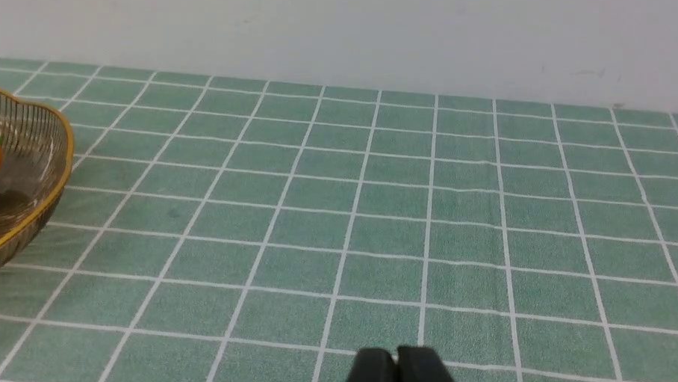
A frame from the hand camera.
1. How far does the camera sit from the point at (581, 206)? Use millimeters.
about 432mm
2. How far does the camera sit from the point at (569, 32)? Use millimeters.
about 524mm
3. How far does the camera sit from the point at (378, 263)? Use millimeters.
about 383mm
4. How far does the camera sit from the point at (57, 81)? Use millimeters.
about 572mm
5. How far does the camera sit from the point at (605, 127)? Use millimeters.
about 524mm
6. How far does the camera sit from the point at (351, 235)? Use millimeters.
about 405mm
